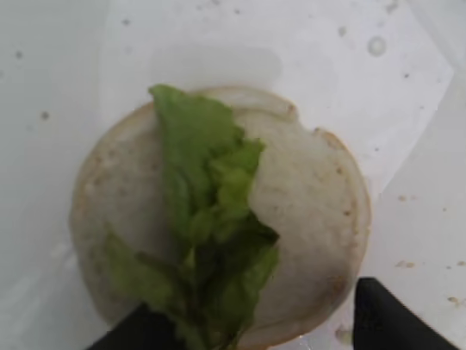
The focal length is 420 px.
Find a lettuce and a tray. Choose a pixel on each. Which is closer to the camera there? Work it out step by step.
Lettuce: pixel (208, 237), depth ≈ 11.0 cm
Tray: pixel (409, 112), depth ≈ 13.9 cm
Compare the depths: 11.0 < 13.9
Answer: lettuce
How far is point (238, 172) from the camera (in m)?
0.113
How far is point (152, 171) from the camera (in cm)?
12.3
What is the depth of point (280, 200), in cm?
13.0
